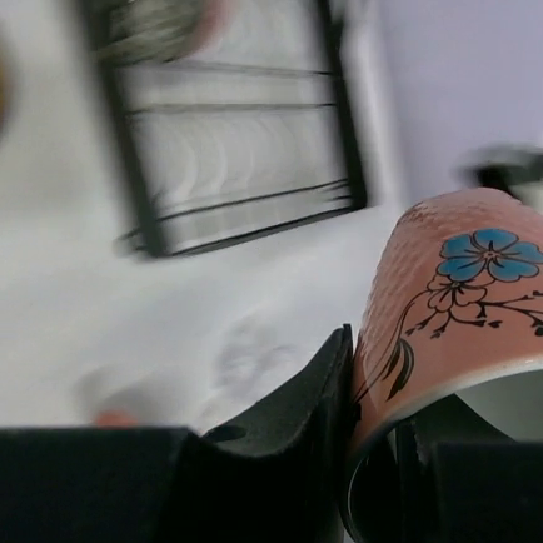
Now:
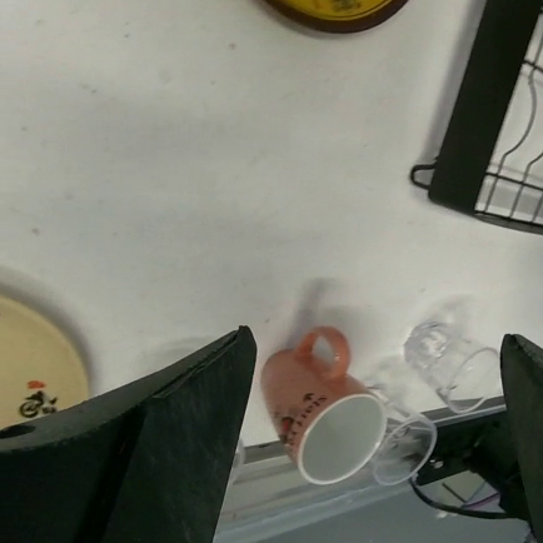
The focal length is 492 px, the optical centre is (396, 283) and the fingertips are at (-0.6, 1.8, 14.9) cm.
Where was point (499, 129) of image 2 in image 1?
[146, 178]
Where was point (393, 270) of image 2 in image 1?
[159, 331]
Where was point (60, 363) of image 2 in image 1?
out of view
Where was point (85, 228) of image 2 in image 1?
out of view
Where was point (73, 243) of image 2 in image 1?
out of view
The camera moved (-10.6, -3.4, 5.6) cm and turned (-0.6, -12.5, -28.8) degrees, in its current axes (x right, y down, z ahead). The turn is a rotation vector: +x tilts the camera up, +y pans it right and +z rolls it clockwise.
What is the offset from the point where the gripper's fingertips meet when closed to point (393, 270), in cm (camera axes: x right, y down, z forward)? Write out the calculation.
Same point in image 1: (159, 331)
Lens distortion: small
Without the rotation = (159, 331) rotated by (0.6, 12.5, 28.8) degrees = (283, 237)
Disparity in x = 283 − 393 = -110 px
Pixels from centre = 283 − 396 = -113 px
Depth = (focal length × move right − pixels from centre × move ahead) ÷ disparity = (492 × (-10.6) − (-113) × 5.6) ÷ (-110) = (-5215.2 − (-632.8)) ÷ (-110) = -4582.4 ÷ (-110) = 41.7 cm
Right of the camera = (x − centre x) × depth ÷ focal length = (393 − 396) × 41.7 ÷ 492 = -0.3 cm
Down from the camera = (y − centre y) × depth ÷ focal length = (270 − 283) × 41.7 ÷ 492 = -1.1 cm
From the fingertips = (right, down, depth) − fingertips = (-0.3, -1.1, 41.7) − (-0.6, 1.8, 14.9) = (0.3, -2.9, 26.8) cm
Would closing now pinch that exact spot? no
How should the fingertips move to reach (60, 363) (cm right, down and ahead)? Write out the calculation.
Same point in image 1: out of view, so can't triangulate
Estimated depth ≈ 26.7 cm
Right of the camera ≈ -18.5 cm
Down from the camera ≈ 4.4 cm
From the fingertips = (right, down, depth) − fingertips = (-18.5, 4.4, 26.7) − (-0.6, 1.8, 14.9) = (-17.9, 2.6, 11.8) cm
Would closing now pinch that exact spot? no
